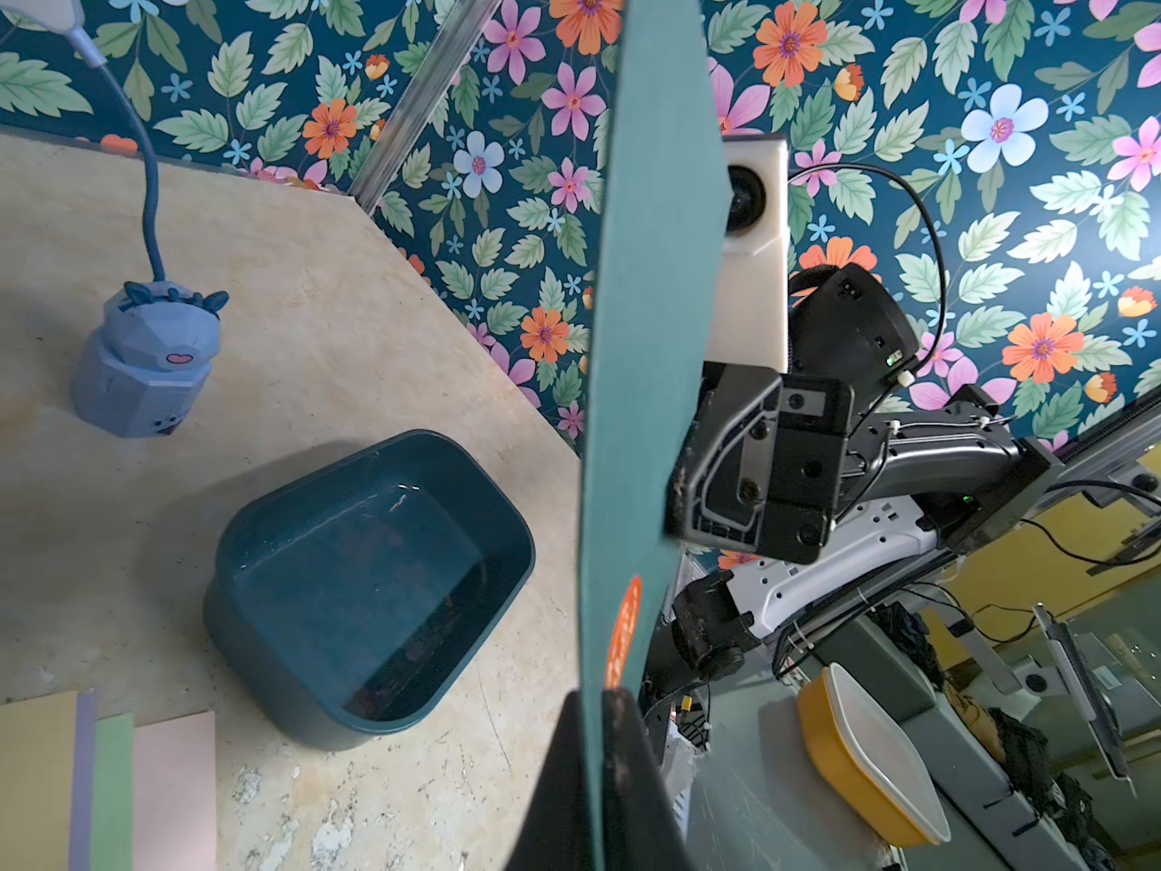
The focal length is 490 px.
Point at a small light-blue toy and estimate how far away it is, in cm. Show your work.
Pixel: (154, 345)
Opposite edges: (114, 433), (179, 287)
Size in pixels = sqrt((179 - 114)**2 + (433 - 287)**2) = 160 px
Actual size ~ 10.3 cm
Depth = focal length * actual size / size in pixels = 490 * 10.3 / 160 = 31.5 cm
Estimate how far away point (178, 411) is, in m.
0.338
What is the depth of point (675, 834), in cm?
6.1
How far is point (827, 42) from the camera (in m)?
0.618
